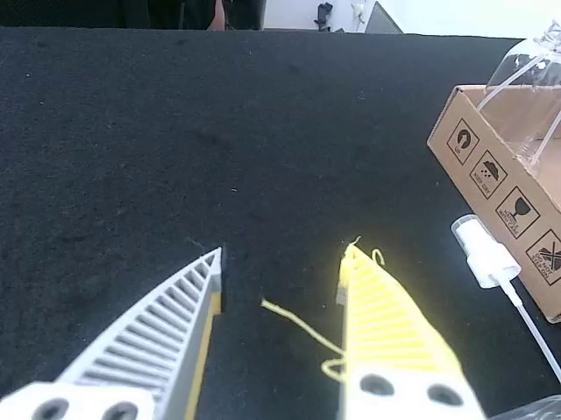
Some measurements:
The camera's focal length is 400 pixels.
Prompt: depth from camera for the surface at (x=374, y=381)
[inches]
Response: Roughly 3.1 in from the viewpoint.

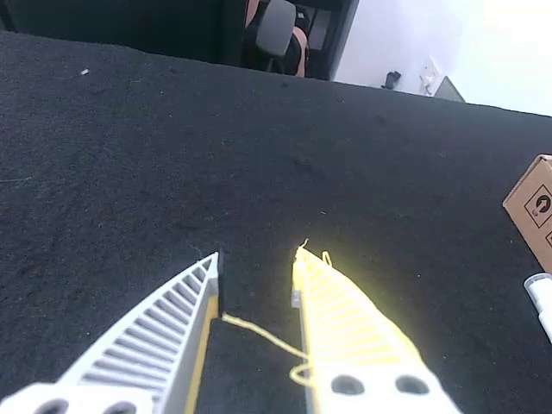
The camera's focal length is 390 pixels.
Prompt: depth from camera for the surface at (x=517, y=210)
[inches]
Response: Roughly 12.5 in from the viewpoint.

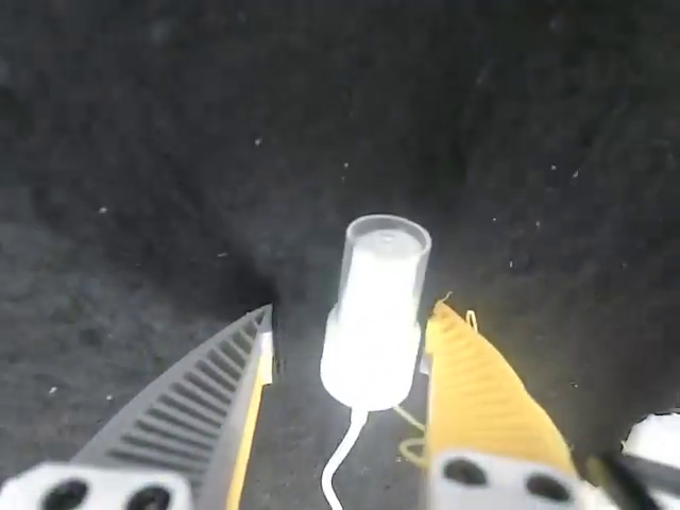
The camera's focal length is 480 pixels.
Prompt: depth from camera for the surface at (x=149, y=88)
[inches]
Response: Roughly 3.4 in from the viewpoint.

